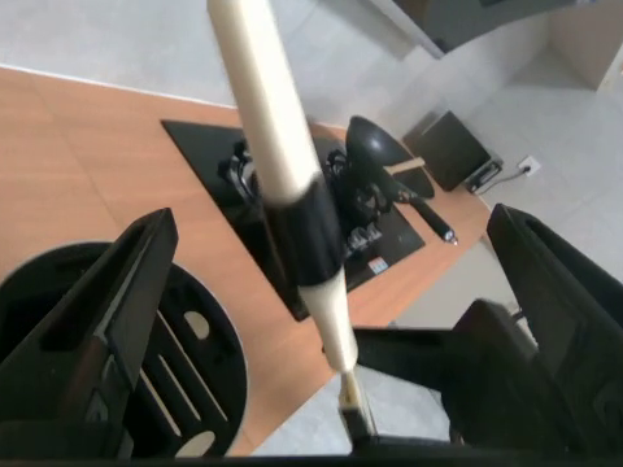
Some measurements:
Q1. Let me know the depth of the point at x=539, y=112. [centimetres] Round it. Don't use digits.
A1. One hundred seventy-four centimetres.

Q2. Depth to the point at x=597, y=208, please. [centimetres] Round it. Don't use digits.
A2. One hundred seventy centimetres.

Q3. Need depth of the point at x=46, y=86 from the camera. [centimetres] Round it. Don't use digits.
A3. Fifty-six centimetres.

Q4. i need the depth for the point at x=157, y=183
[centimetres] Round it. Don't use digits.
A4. Sixty centimetres.

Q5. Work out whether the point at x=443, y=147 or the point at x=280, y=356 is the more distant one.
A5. The point at x=443, y=147.

